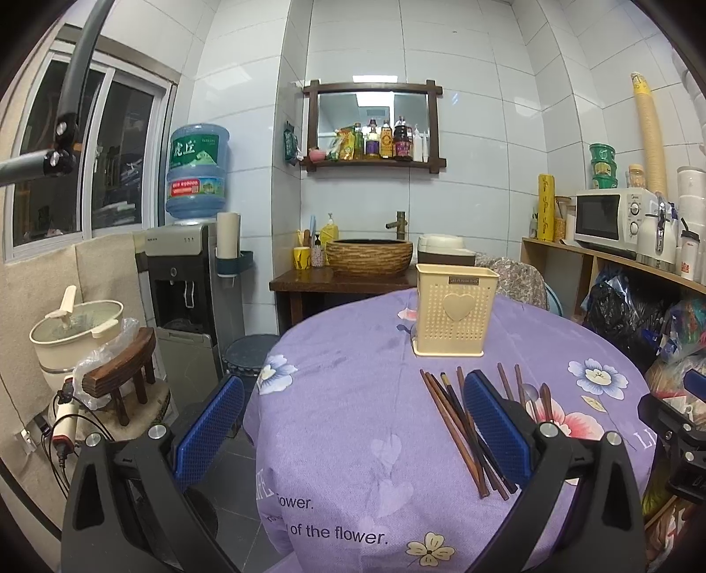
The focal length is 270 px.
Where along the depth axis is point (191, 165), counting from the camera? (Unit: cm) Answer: 78.9 cm.
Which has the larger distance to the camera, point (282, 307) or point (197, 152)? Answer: Point (282, 307).
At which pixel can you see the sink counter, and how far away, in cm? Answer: (366, 264), 104.8 cm
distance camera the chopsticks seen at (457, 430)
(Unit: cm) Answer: 28.2 cm.
